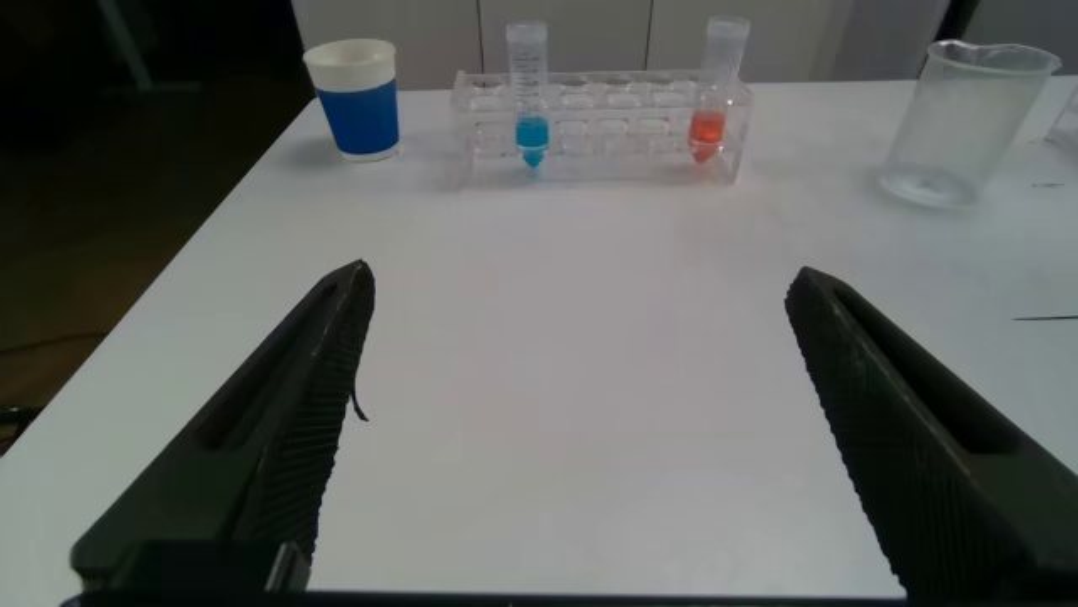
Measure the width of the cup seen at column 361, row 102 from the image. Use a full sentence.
For the cup seen at column 361, row 102, the width is 66 millimeters.
